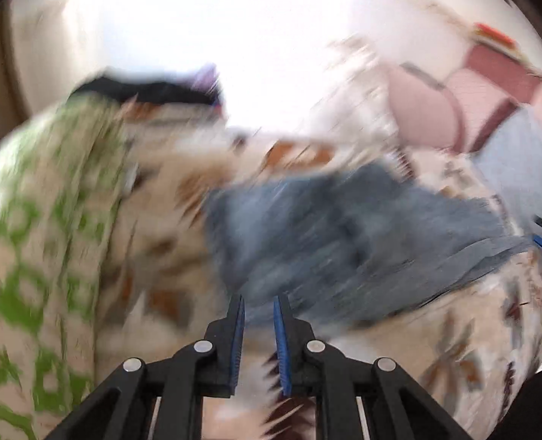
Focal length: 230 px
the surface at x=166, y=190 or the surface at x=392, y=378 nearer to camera Looks like the surface at x=392, y=378.
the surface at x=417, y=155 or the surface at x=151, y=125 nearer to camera Looks like the surface at x=151, y=125.
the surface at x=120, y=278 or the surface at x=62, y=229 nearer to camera Looks like the surface at x=62, y=229.
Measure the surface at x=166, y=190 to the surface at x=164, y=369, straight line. Best guess: 297 mm.
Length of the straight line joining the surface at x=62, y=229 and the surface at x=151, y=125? I get 331 mm.
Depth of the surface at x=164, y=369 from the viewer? It's about 61 mm away.
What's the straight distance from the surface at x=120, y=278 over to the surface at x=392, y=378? 252 mm or so.
